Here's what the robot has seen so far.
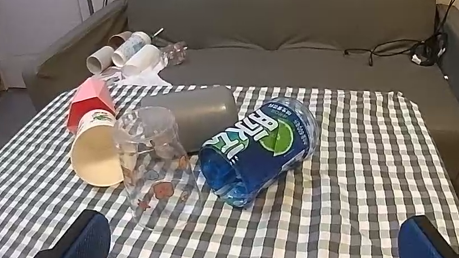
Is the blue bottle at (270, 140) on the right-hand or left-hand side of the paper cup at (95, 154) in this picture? Right.
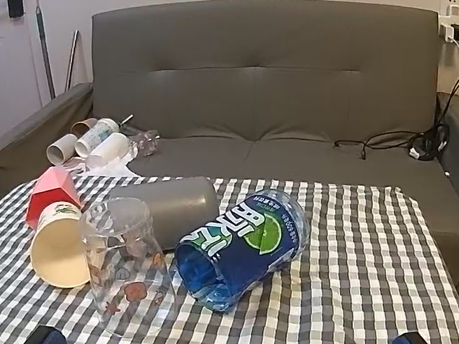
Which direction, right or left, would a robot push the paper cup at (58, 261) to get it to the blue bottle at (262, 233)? Right.
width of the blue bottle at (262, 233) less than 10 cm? Yes.
